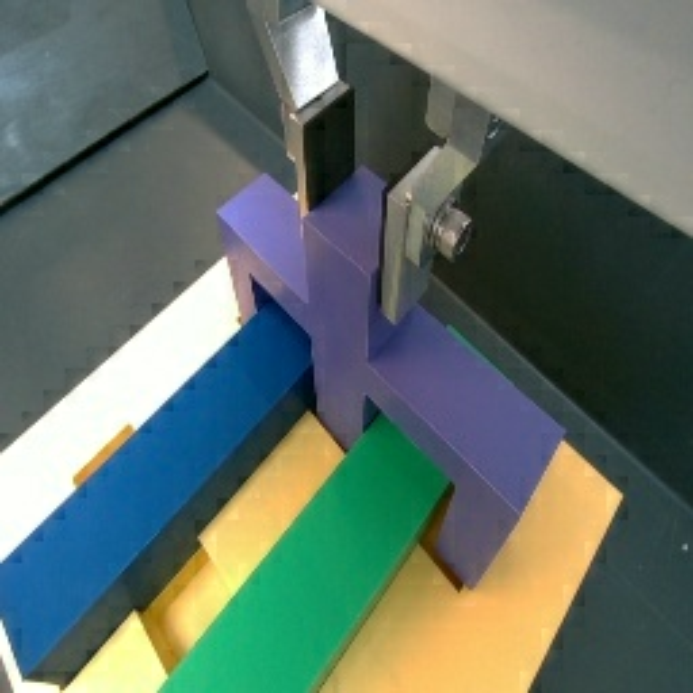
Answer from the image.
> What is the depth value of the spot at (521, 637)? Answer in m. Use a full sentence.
The z-distance from the camera to the spot at (521, 637) is 0.171 m.
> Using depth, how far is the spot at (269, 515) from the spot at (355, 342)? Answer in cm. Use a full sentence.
The spot at (269, 515) and the spot at (355, 342) are 7.8 cm apart.
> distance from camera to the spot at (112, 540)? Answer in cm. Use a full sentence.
In this image, the depth of the spot at (112, 540) is roughly 16.7 cm.
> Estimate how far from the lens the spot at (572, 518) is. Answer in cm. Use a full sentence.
Along the camera's viewing axis, the spot at (572, 518) is 19.1 cm out.
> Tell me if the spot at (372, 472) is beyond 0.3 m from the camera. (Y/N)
N
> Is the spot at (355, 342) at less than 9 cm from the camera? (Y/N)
N
